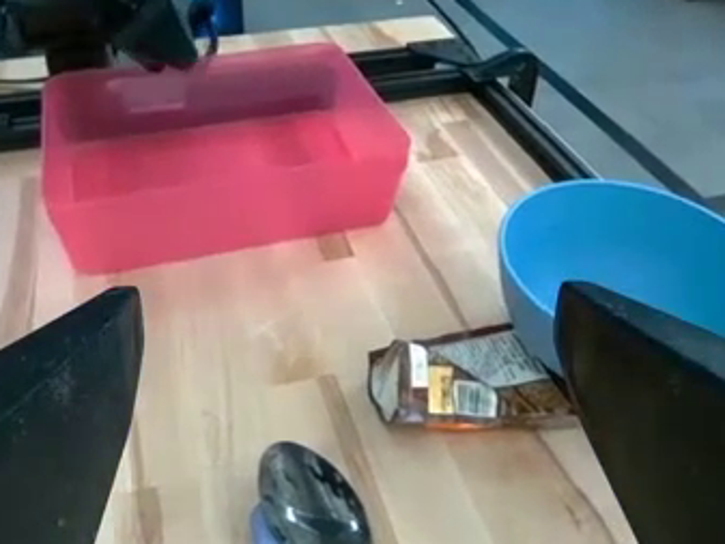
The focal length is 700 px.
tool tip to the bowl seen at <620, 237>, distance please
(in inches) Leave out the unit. 15.5
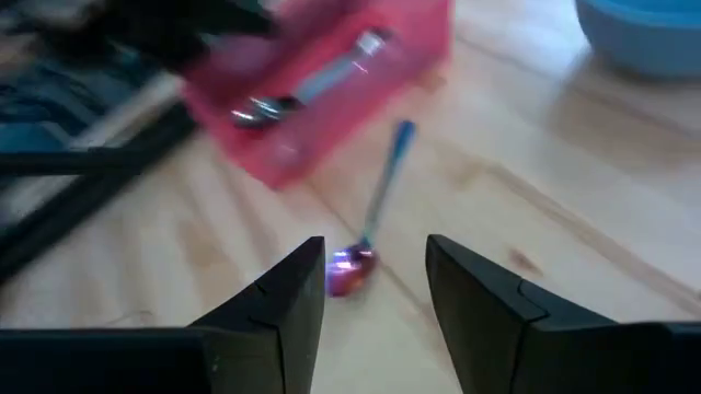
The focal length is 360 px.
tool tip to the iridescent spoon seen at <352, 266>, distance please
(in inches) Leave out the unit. 6.1
